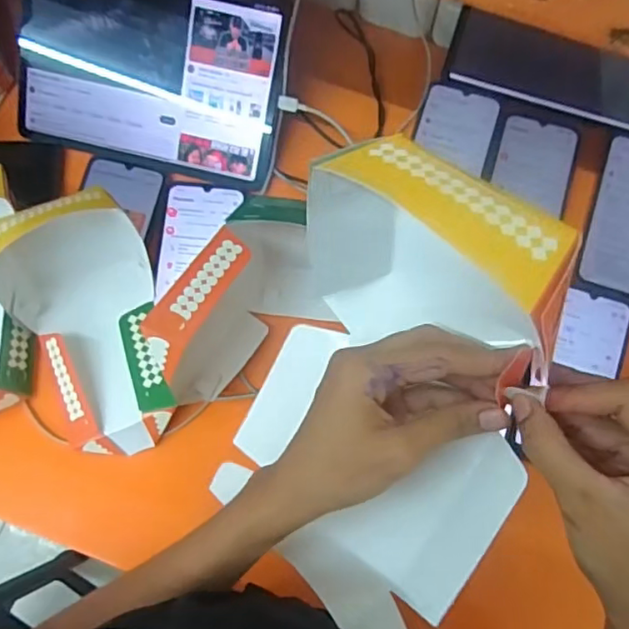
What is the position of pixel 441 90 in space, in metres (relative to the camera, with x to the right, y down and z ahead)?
(0.128, -0.219, 0.620)

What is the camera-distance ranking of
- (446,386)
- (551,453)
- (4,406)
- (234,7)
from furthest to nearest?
(234,7), (4,406), (446,386), (551,453)

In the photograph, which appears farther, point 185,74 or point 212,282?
point 185,74

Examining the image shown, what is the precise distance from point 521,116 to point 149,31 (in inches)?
14.39

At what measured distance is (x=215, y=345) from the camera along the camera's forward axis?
52.1cm

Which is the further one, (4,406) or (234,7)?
(234,7)

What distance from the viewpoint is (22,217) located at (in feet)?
1.510

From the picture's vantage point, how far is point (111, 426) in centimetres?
49.7

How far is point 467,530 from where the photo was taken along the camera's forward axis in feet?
0.931

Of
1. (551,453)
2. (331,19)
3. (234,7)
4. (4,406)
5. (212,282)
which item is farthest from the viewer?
(331,19)

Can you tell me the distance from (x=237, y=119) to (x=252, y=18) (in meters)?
0.082

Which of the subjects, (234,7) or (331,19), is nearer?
(234,7)

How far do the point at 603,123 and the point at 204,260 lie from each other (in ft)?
1.404

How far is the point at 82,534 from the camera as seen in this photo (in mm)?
489

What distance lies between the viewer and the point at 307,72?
626 mm

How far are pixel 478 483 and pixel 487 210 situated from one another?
0.141 m

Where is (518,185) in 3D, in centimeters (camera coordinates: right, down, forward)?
(19.9, -12.1, 58.8)

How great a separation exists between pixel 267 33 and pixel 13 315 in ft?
1.094

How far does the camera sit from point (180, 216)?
1.878ft

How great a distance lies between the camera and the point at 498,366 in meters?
0.278

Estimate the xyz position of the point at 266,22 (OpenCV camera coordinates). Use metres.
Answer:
(-0.043, -0.251, 0.552)

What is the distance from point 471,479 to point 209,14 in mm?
471

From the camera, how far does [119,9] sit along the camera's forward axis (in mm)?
567
